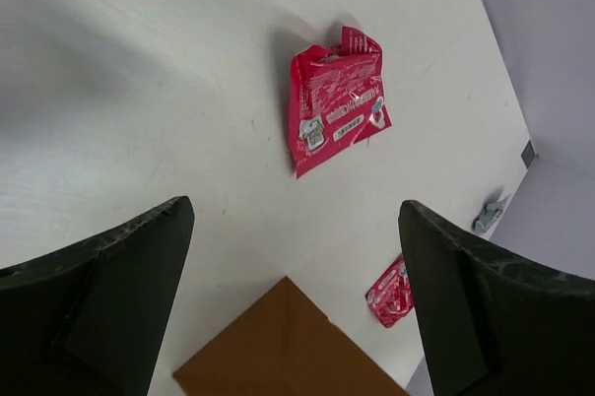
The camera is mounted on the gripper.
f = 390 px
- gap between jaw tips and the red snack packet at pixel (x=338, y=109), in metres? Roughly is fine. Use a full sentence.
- Measured at the fingertips, my distance to the red snack packet at pixel (x=338, y=109) is 0.13 m.
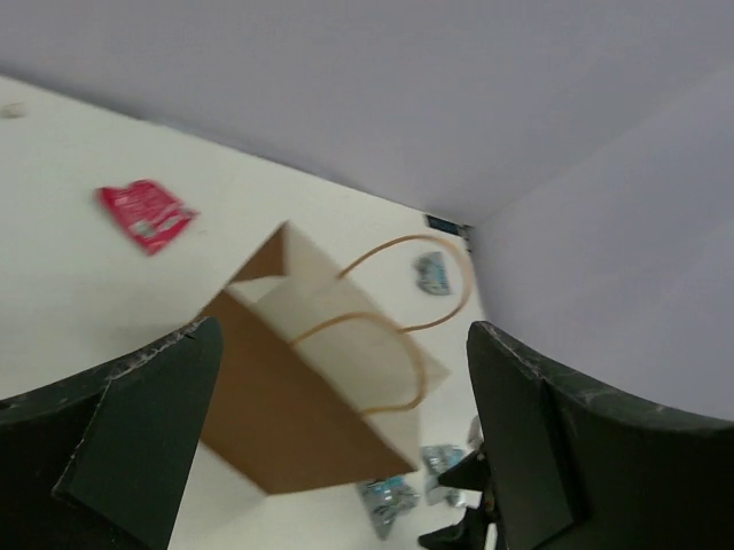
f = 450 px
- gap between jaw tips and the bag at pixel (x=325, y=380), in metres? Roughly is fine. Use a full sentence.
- Measured at the fingertips, my distance to the bag at pixel (x=325, y=380) is 0.20 m.
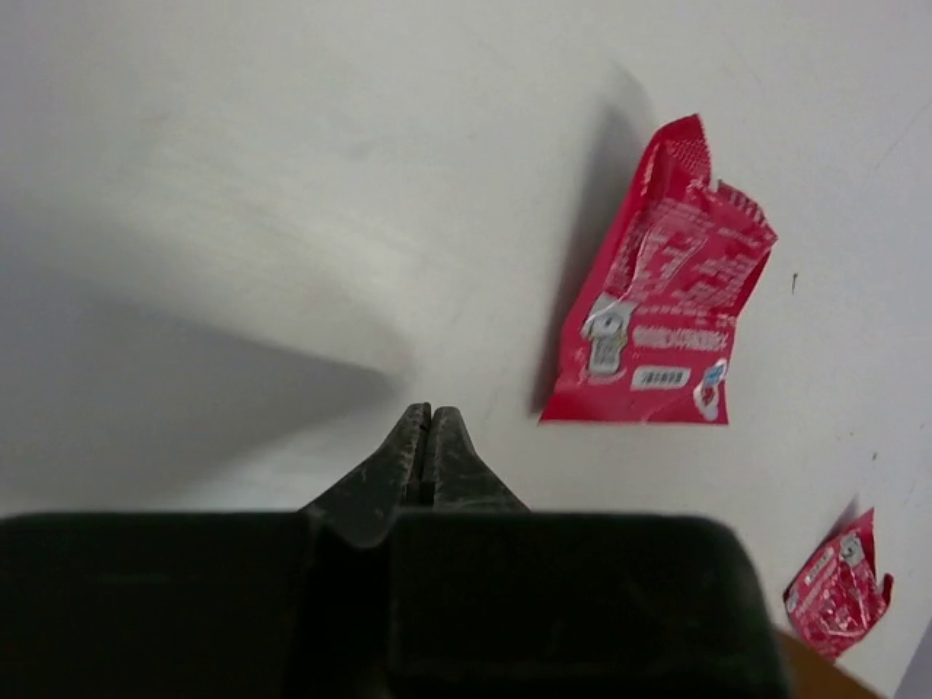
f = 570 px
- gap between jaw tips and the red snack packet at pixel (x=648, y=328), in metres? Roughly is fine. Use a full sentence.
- Measured at the fingertips, my distance to the red snack packet at pixel (x=648, y=328) is 0.08 m.
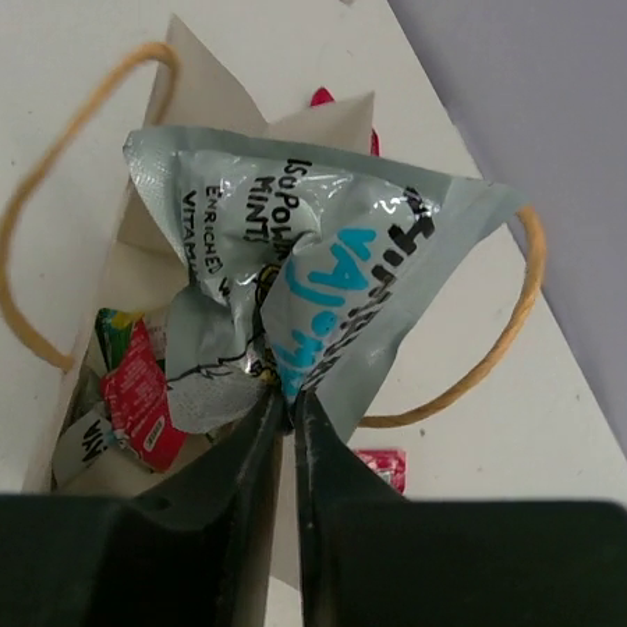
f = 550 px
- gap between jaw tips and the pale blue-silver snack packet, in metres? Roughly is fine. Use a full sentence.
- Measured at the fingertips, my distance to the pale blue-silver snack packet is 0.05 m.
